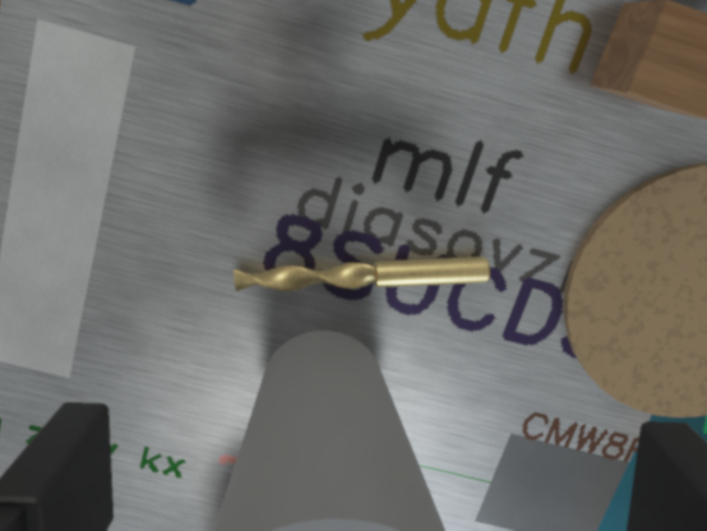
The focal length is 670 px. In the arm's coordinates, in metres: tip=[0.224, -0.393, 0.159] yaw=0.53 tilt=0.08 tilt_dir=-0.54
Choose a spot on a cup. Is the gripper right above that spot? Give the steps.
Cup: at (326, 448)
Spot straight below the gripper: (342, 268)
Gap right in the picture ≈ -0.008 m
Gap up in the picture ≈ -0.019 m
Picture right, in the arm's axes = (cos(yaw), sin(yaw)) = (cos(0.53), sin(0.53)) = (0.863, 0.506)
Picture up, in the arm's axes = (-sin(yaw), cos(yaw)) = (-0.506, 0.863)
Move = gap right × picture right + gap up × picture up = -0.008 × (0.863, 0.506) + (-0.019) × (-0.506, 0.863) = (0.003, -0.020) m
New position = tip + move = (0.224, -0.393) + (0.003, -0.020) = (0.227, -0.413) m
Distance to move = √(0.003² + (-0.020)²) = 0.02022 m
Lined up (within 0.02 m)? 0.02022 ≥ 0.02, so no
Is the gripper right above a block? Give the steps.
Block: at (670, 56)
Spot straight below the gripper: (342, 268)
Gap right in the picture ≈ 0.093 m
Gap up in the picture ≈ 0.075 m
Picture right, in the arm's axes = (cos(yaw), sin(yaw)) = (cos(0.53), sin(0.53)) = (0.863, 0.506)
Picture up, in the arm's axes = (-sin(yaw), cos(yaw)) = (-0.506, 0.863)
Move = gap right × picture right + gap up × picture up = 0.093 × (0.863, 0.506) + 0.075 × (-0.506, 0.863) = (0.042, 0.112) m
New position = tip + move = (0.224, -0.393) + (0.042, 0.112) = (0.266, -0.281) m
Distance to move = √(0.042² + 0.112²) = 0.120 m
Lined up (within 0.02 m)? 0.120 ≥ 0.02, so no
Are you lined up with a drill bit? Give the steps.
Drill bit: at (372, 273)
Spot straight below the gripper: (342, 268)
Gap right in the picture ≈ 0.010 m
Gap up in the picture ≈ 0.000 m
Picture right, in the arm's axes = (cos(yaw), sin(yaw)) = (cos(0.53), sin(0.53)) = (0.863, 0.506)
Picture up, in the arm's axes = (-sin(yaw), cos(yaw)) = (-0.506, 0.863)
Move = gap right × picture right + gap up × picture up = 0.010 × (0.863, 0.506) + 0.000 × (-0.506, 0.863) = (0.009, 0.005) m
New position = tip + move = (0.224, -0.393) + (0.009, 0.005) = (0.233, -0.388) m
Distance to move = √(0.009² + 0.005²) = 0.010 m
Lined up (within 0.02 m)? 0.010 < 0.02, so yes
